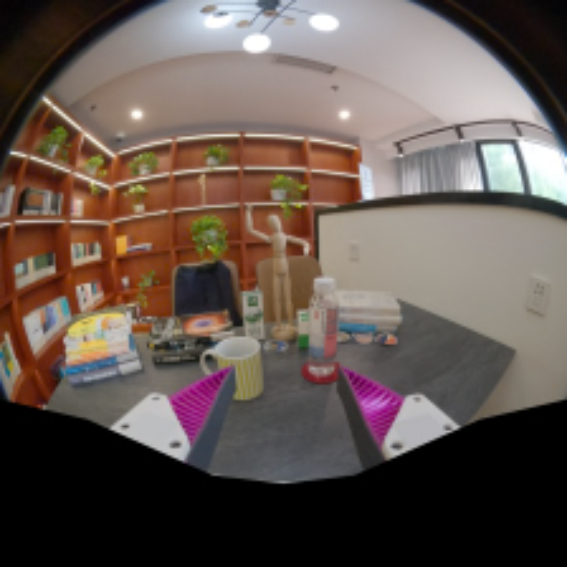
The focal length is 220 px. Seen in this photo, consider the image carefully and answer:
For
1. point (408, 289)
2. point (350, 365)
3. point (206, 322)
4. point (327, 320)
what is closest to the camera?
point (327, 320)

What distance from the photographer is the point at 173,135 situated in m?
1.859

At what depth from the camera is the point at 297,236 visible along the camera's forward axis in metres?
2.705

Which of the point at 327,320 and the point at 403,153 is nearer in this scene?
the point at 327,320

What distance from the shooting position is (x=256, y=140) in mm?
2224

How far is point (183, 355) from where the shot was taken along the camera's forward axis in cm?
45.6

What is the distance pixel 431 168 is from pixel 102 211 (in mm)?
4072

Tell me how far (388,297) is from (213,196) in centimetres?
227.0

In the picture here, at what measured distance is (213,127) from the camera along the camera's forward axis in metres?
1.976

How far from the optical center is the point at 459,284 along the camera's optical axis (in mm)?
541

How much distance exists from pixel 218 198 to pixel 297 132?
4.185 feet

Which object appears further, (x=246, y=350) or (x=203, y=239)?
(x=203, y=239)

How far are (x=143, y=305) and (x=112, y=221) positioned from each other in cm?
107.3

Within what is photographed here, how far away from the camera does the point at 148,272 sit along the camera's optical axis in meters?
2.308

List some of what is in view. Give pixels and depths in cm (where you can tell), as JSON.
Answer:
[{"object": "grey table", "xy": [279, 431], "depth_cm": 27.5}, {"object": "clear bottle", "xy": [322, 337]}, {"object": "chair", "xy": [206, 287], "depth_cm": 109.6}, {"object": "mug", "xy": [236, 368]}]

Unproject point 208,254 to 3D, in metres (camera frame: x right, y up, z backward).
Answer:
(-0.836, 0.307, -2.323)

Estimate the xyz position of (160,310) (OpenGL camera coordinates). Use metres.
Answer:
(-1.530, -0.343, -2.408)

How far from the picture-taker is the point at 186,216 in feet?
7.555
